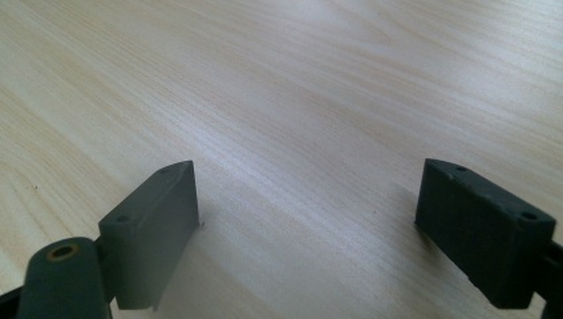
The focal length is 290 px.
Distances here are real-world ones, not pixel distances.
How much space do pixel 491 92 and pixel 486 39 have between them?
3.7cm

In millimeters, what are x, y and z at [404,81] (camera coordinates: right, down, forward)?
(57, -36, 134)

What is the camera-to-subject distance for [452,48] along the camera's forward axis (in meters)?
0.145

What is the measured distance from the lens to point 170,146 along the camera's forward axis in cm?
11.8

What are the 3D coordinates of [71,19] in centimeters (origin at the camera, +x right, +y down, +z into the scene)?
(-11.6, -7.7, 15.9)

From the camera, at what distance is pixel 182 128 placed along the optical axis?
0.403 ft

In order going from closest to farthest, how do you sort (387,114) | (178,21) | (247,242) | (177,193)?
(177,193) < (247,242) < (387,114) < (178,21)

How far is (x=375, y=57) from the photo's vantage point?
0.465 ft

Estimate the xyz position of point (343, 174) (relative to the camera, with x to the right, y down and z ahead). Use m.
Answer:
(0.024, 0.006, 0.112)

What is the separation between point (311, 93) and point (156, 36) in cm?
8.9

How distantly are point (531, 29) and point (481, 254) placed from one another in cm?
15.0

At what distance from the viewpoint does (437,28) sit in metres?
0.152

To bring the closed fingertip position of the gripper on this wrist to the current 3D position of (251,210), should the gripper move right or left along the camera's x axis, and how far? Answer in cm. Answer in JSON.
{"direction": "left", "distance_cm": 2.0}

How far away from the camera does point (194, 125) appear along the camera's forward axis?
12.3 cm

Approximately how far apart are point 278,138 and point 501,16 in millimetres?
144

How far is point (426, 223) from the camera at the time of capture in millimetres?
91

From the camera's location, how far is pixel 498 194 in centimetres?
6.5

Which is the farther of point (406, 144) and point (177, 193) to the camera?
point (406, 144)

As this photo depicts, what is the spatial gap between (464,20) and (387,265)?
0.141 meters

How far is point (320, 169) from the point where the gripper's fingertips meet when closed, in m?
0.007

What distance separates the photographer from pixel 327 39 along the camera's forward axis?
148 mm

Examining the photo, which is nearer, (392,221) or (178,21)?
(392,221)

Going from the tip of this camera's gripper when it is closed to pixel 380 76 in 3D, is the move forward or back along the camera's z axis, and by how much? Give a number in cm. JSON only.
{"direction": "forward", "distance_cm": 2.4}

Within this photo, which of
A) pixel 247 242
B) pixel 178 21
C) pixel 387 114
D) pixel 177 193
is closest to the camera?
pixel 177 193

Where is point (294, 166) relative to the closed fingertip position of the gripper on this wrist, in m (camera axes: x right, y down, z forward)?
(-0.004, -0.004, 0.001)

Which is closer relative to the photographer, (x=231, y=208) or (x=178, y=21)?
(x=231, y=208)

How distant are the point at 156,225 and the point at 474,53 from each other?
0.531 ft
